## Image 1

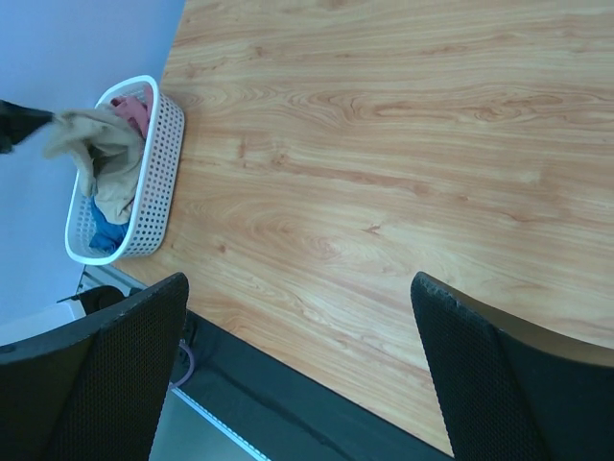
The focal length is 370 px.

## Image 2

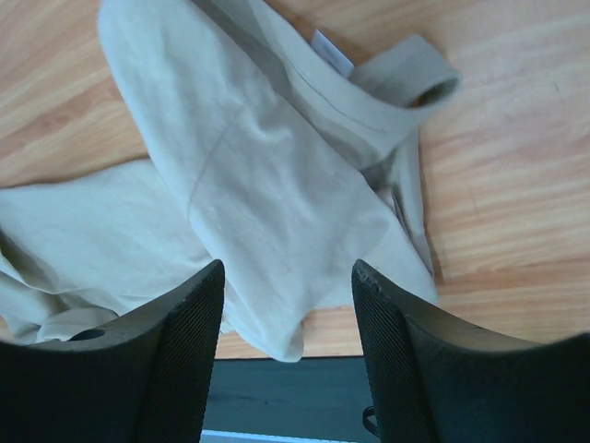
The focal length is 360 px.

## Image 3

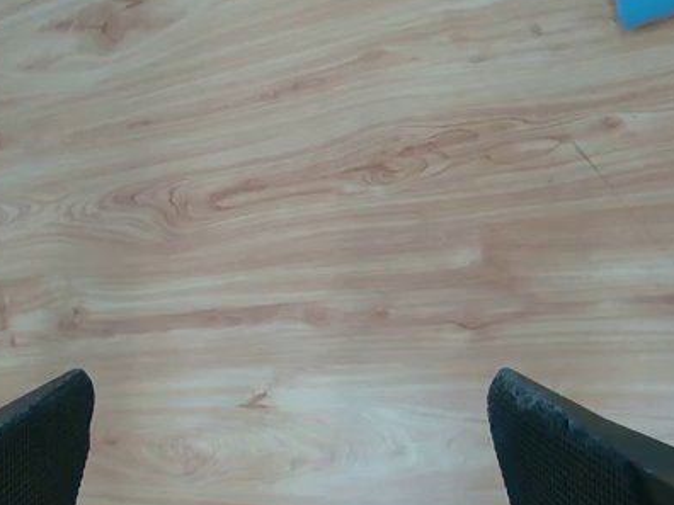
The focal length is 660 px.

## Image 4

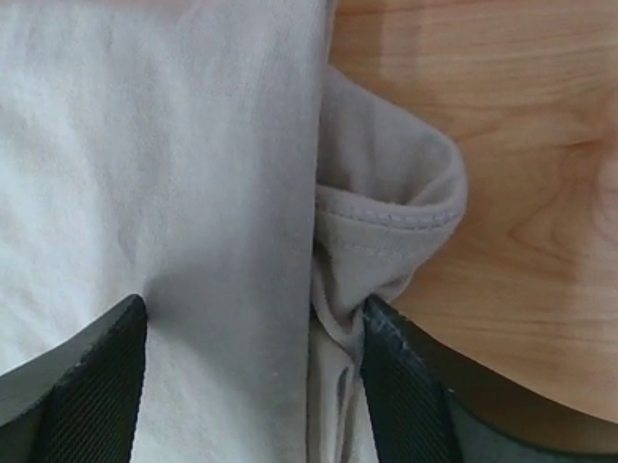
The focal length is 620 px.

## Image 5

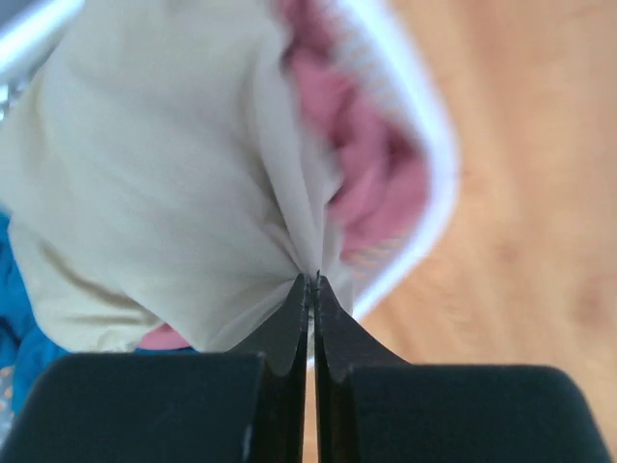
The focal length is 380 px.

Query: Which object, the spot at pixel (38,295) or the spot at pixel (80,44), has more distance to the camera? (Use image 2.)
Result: spot at pixel (38,295)
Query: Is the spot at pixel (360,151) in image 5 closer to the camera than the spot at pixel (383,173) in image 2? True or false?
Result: False.
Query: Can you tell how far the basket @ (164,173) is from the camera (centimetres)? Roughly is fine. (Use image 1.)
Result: 67
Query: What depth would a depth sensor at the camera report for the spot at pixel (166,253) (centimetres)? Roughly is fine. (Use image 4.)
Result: 14
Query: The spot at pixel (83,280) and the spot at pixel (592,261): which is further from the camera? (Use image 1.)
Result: spot at pixel (83,280)
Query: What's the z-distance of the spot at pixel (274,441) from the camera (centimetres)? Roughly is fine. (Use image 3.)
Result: 45
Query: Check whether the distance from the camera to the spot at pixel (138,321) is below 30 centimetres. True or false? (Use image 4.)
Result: True.
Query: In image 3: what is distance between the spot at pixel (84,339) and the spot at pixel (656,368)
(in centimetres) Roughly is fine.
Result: 42
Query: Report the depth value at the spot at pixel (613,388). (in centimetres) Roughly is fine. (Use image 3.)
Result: 38
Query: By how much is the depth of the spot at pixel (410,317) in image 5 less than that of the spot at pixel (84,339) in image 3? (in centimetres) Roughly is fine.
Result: 13
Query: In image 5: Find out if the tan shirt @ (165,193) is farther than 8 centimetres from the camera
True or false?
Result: True.
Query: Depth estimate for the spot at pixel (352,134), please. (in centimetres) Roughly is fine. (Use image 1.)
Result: 51
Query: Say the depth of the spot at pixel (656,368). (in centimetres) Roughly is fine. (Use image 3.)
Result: 37
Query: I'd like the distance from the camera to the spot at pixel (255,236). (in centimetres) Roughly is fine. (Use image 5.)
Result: 18
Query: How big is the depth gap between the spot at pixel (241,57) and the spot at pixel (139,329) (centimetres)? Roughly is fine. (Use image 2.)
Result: 10
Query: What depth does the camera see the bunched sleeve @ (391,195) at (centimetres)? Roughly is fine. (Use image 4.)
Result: 13
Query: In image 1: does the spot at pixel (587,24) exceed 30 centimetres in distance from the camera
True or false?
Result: True.
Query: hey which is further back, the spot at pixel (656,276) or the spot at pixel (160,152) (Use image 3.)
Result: spot at pixel (160,152)
